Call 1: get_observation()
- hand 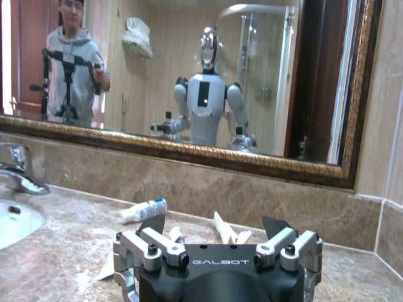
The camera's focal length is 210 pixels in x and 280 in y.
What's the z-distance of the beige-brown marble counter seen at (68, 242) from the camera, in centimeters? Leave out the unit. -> 47.0
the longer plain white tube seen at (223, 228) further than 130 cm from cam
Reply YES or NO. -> NO
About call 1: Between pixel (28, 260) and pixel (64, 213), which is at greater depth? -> pixel (64, 213)
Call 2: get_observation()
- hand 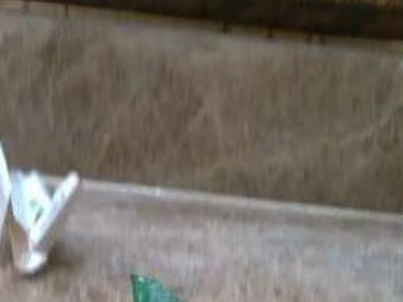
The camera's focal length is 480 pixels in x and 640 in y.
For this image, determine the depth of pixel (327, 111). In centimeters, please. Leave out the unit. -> 50.0
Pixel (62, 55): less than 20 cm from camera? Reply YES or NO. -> NO
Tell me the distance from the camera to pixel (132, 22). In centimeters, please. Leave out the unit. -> 46.8
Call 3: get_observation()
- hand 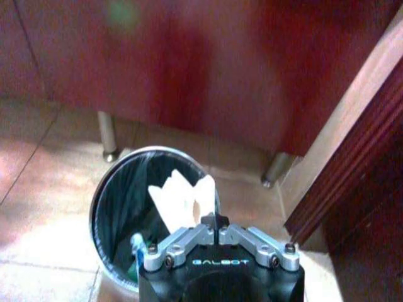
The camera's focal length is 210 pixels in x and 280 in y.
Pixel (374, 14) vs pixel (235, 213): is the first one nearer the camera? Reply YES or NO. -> YES
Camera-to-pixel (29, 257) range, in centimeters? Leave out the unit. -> 54.3
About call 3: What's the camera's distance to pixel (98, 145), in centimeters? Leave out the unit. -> 77.5
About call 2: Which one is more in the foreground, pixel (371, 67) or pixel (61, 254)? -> pixel (61, 254)
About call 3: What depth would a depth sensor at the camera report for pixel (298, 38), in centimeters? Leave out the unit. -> 47.1
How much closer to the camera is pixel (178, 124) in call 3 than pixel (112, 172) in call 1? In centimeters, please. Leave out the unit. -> 10.0
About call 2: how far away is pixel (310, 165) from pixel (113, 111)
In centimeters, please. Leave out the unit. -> 20.4
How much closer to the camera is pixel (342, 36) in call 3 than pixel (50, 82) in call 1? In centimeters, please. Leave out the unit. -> 111.5
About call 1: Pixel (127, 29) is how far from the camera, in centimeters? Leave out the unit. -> 248.8
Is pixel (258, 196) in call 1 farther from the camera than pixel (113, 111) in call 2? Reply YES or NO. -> YES
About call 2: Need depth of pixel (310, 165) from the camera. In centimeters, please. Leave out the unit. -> 50.7
